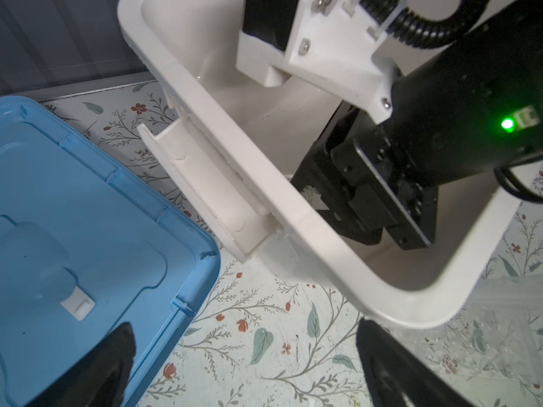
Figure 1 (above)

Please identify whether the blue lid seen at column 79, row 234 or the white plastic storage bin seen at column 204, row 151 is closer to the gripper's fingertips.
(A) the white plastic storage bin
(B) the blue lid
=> A
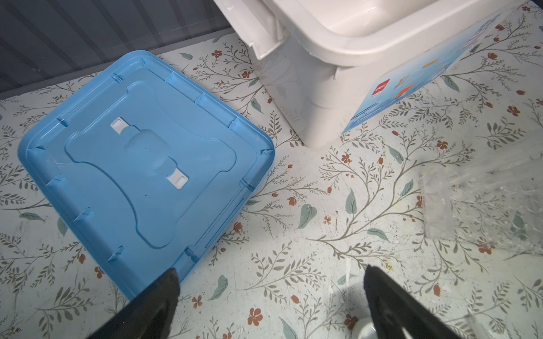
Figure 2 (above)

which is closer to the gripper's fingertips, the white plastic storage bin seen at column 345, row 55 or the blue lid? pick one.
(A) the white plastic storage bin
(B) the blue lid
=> A
